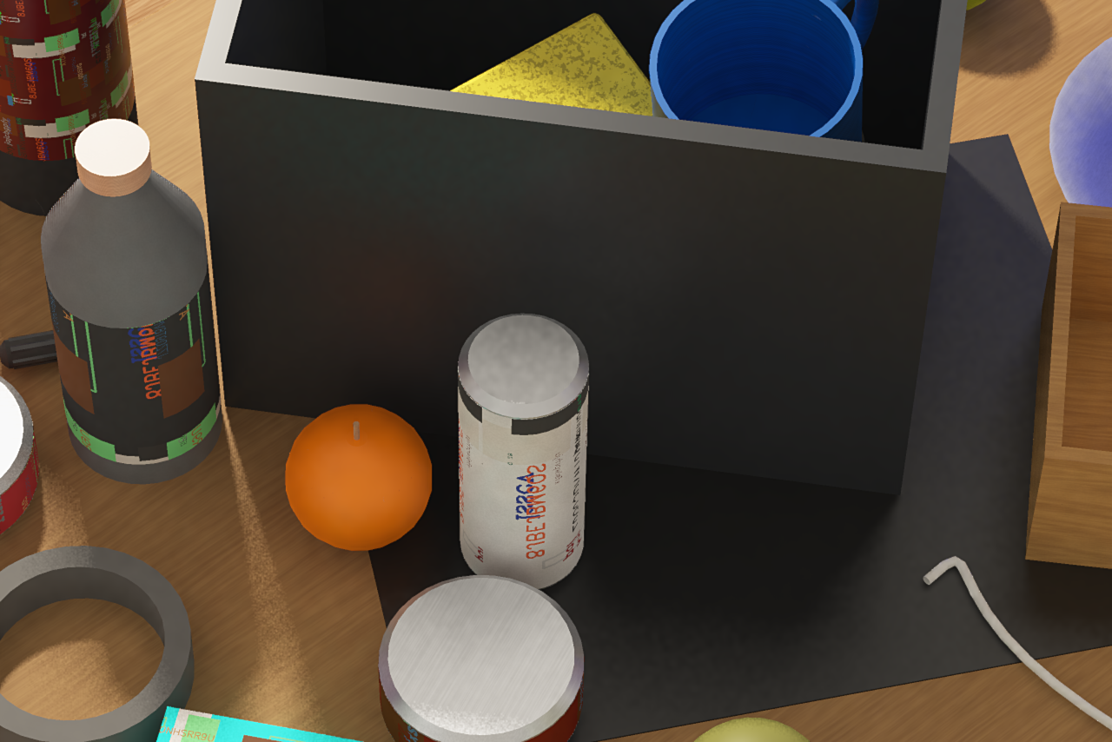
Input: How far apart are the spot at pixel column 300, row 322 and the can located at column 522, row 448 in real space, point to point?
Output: About 0.14 m.
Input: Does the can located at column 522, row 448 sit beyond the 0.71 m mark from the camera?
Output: yes
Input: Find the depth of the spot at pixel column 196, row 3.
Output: I'd estimate 1.89 m.
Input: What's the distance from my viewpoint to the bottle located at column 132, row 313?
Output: Looks like 1.63 m.
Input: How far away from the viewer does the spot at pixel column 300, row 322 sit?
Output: Roughly 1.69 m.
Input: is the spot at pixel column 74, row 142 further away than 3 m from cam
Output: no
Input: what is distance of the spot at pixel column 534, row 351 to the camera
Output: It's roughly 1.60 m from the lens.
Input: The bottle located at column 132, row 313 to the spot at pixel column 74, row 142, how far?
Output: Looks like 0.17 m.
